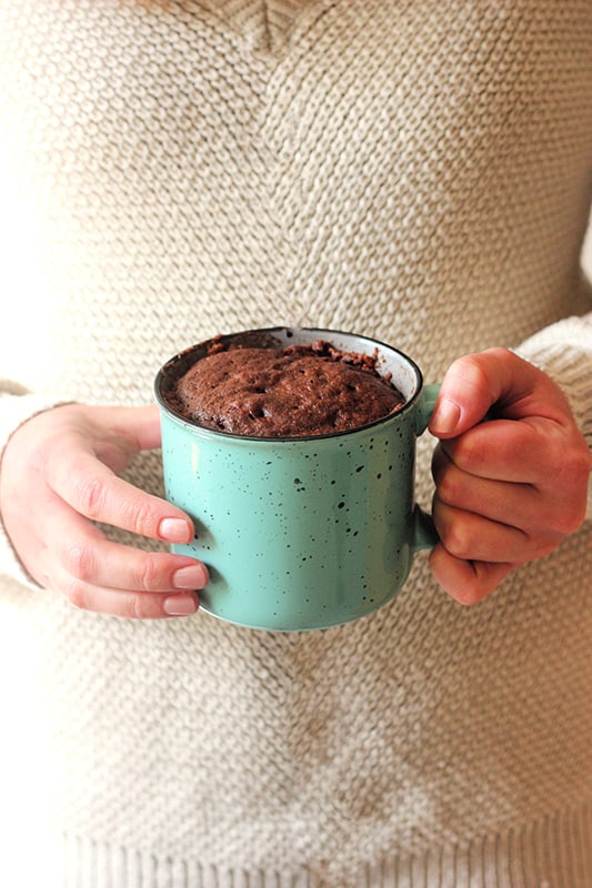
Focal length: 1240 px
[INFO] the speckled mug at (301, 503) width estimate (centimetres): 10
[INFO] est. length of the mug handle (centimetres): 6
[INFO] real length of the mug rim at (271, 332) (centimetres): 10
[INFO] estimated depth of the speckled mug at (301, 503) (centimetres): 40
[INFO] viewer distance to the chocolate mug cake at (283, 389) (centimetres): 43
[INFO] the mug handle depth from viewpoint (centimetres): 47
